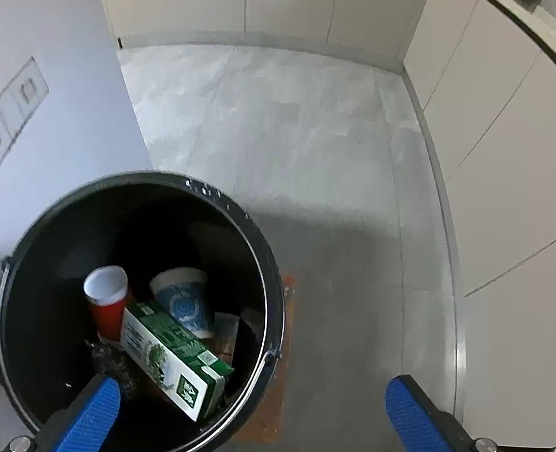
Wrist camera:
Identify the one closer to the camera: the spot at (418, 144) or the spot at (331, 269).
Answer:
the spot at (331, 269)
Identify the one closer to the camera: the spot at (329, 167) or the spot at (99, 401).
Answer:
the spot at (99, 401)
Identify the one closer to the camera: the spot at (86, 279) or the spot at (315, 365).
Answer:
the spot at (86, 279)
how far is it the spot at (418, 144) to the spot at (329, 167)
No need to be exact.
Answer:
roughly 19 inches
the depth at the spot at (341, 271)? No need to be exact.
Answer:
roughly 37 inches
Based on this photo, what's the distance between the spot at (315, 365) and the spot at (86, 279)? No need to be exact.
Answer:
roughly 27 inches
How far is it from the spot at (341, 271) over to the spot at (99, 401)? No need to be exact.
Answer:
roughly 36 inches
